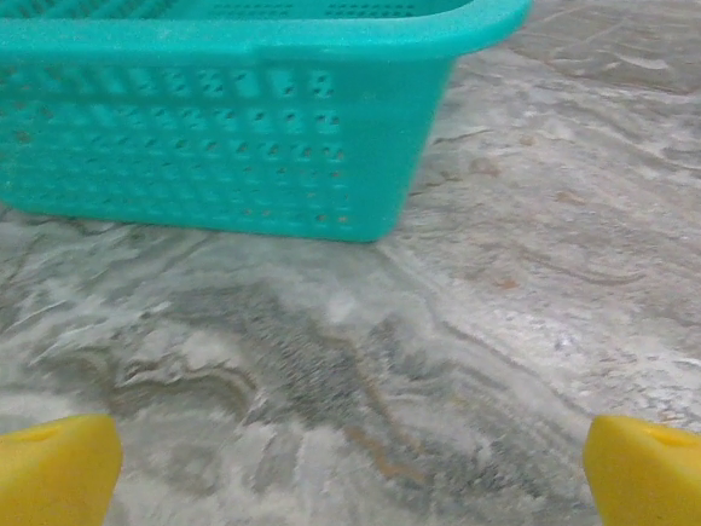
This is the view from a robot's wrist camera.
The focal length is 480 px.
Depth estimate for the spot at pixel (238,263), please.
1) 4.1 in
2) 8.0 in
2)

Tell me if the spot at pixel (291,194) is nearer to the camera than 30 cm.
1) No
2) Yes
2)

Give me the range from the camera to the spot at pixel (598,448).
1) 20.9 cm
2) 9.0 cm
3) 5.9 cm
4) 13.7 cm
2)

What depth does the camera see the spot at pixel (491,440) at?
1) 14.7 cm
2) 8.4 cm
1)

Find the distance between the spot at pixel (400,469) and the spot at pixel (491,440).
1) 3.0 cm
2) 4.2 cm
1)

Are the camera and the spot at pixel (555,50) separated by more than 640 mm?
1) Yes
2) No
2)

